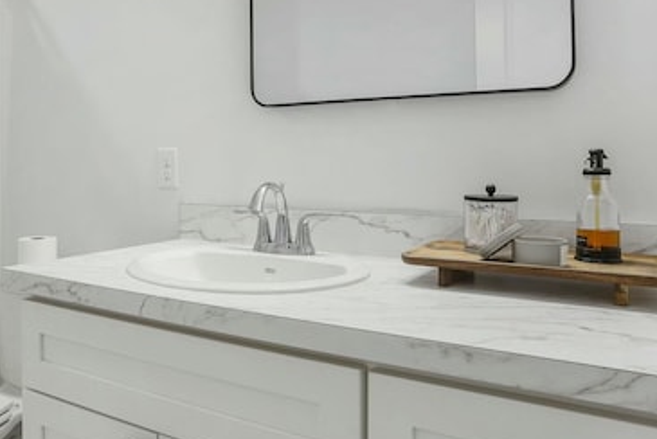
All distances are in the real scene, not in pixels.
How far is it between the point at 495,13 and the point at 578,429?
845mm

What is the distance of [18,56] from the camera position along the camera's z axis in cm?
195

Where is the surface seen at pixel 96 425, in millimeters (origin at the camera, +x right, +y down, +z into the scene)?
(-421, 369, 1065)

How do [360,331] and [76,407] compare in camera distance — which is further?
[76,407]

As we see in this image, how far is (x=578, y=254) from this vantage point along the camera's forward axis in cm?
105

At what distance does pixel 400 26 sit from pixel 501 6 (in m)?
0.22

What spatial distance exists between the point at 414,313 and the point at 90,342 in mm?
597

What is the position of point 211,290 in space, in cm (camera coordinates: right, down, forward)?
(-20, 12, 99)

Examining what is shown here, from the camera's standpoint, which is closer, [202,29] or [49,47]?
[202,29]

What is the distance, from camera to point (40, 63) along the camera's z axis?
1.90 meters

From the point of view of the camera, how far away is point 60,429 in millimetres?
1114

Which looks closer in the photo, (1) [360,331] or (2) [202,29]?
(1) [360,331]

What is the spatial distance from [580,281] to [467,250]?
0.22 metres

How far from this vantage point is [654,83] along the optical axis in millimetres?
1119

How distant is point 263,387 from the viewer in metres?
0.89

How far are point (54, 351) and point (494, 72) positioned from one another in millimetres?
1053

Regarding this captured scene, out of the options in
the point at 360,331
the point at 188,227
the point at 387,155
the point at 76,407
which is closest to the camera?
the point at 360,331

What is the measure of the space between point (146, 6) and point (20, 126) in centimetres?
71

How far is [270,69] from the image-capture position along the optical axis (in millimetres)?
1476

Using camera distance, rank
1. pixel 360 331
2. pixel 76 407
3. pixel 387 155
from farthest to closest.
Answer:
pixel 387 155
pixel 76 407
pixel 360 331

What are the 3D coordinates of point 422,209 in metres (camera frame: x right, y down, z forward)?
(0.21, -0.03, 1.33)

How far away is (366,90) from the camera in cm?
136

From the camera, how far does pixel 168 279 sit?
3.47 ft
